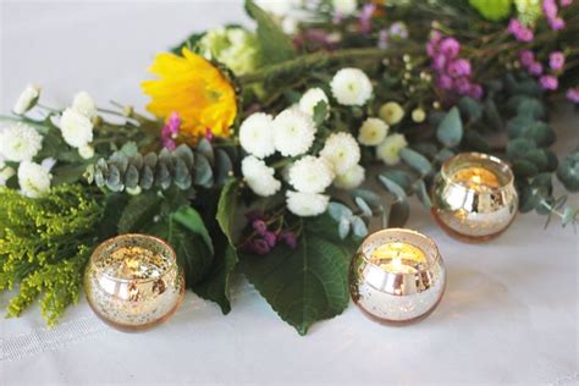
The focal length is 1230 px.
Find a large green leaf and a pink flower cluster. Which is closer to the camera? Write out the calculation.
Large green leaf: at (304, 275), depth ≈ 96.1 cm
Pink flower cluster: at (451, 66), depth ≈ 108.2 cm
Comparison: 96.1 < 108.2
Answer: large green leaf
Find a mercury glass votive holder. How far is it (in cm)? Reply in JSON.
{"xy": [133, 282], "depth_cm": 88.2}
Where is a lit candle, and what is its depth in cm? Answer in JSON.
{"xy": [398, 258], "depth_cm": 90.7}
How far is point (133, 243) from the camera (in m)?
0.91
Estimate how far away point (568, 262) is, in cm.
99.7
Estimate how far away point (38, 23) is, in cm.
134.5
